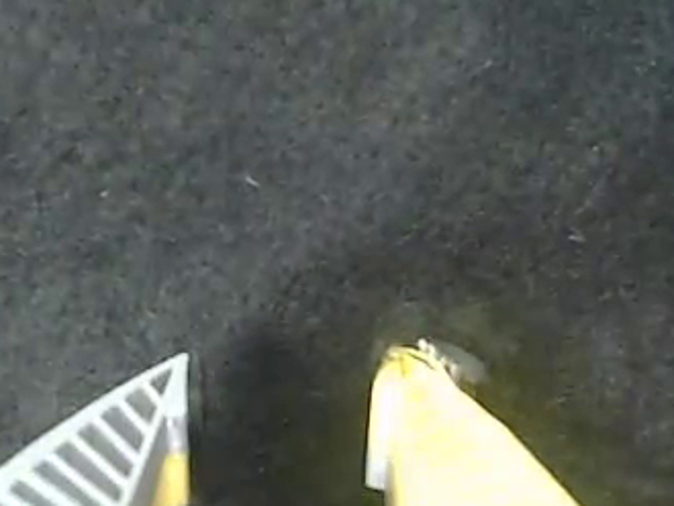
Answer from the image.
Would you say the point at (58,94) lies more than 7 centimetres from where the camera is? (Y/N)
Y.
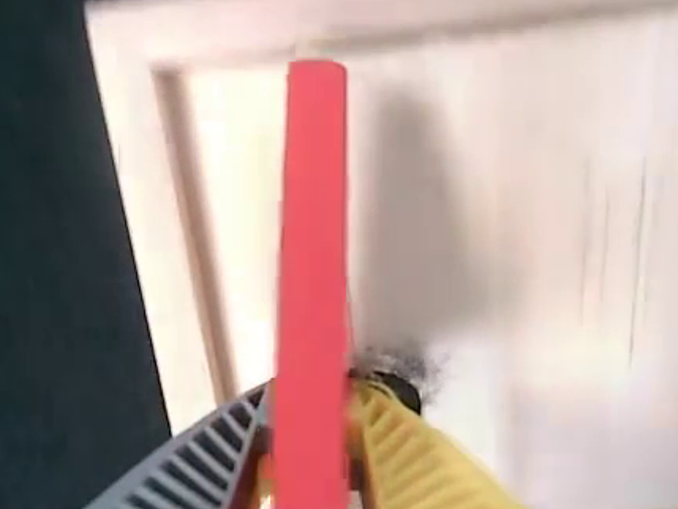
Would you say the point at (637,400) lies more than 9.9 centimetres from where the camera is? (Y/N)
Y.
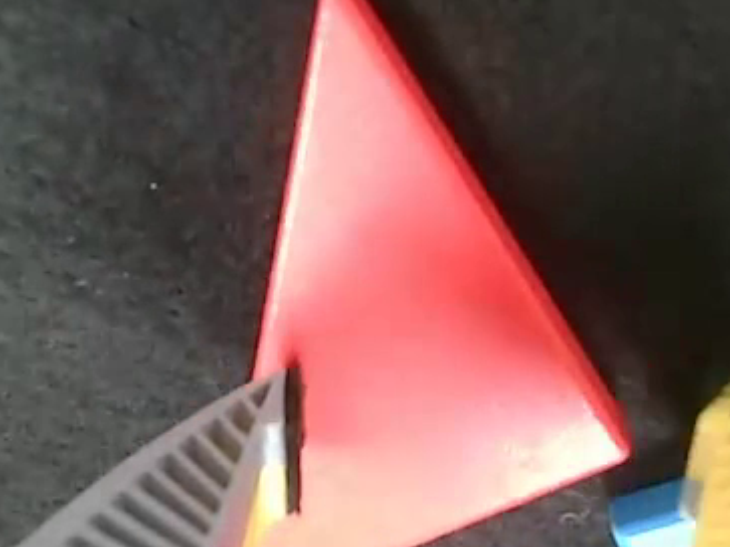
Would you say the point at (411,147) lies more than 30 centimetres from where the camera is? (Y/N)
N.
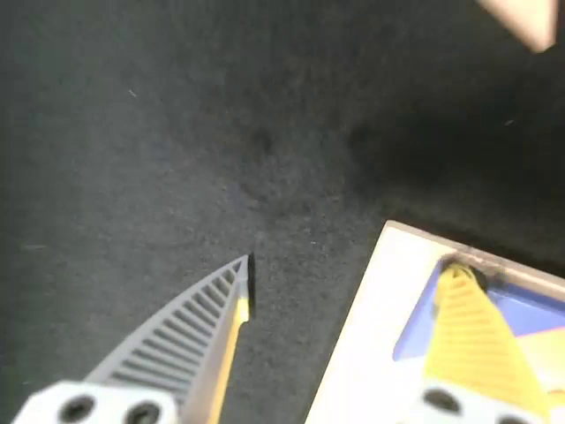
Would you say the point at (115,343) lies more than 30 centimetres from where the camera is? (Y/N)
N.
